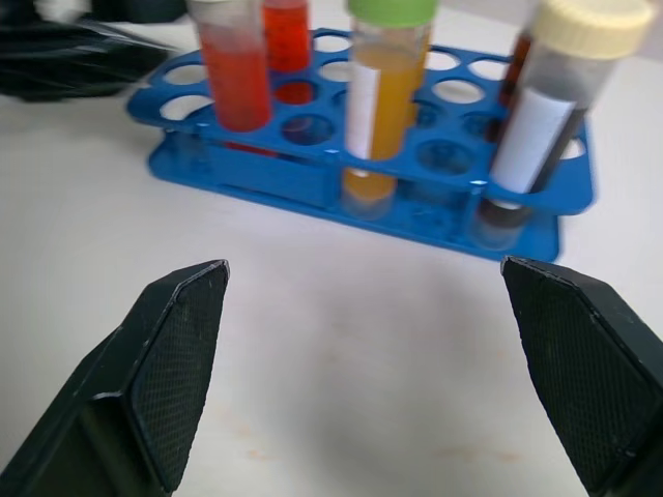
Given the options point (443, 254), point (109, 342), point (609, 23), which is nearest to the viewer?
point (109, 342)

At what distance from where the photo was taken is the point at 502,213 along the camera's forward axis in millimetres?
193

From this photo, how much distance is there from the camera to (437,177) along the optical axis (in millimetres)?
191

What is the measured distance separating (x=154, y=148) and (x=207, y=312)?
21.2 centimetres

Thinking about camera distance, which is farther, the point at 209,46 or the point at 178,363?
the point at 209,46

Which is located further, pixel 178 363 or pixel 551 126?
pixel 551 126

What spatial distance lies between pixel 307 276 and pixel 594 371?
5.98 inches

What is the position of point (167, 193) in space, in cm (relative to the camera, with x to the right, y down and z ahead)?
(-9.7, -3.4, 24.6)

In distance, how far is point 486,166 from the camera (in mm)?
193

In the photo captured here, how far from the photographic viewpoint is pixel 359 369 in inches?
6.90

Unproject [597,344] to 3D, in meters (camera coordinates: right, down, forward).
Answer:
(0.044, 0.016, 0.067)

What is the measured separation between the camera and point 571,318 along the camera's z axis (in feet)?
0.242

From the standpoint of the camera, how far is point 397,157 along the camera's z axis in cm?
20.0

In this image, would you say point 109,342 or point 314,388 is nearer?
point 109,342

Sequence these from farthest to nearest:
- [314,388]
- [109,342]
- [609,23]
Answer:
[314,388] > [609,23] > [109,342]

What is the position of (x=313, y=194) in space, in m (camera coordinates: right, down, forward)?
(-0.008, -0.030, 0.222)

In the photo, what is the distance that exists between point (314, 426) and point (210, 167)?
0.541ft

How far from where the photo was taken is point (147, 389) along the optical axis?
6.0 cm

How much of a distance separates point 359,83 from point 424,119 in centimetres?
7.3

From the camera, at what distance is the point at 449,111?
223 millimetres

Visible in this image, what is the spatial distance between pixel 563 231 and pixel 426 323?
105 mm

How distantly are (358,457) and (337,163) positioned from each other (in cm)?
13.0

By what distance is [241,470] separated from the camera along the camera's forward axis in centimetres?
15.0
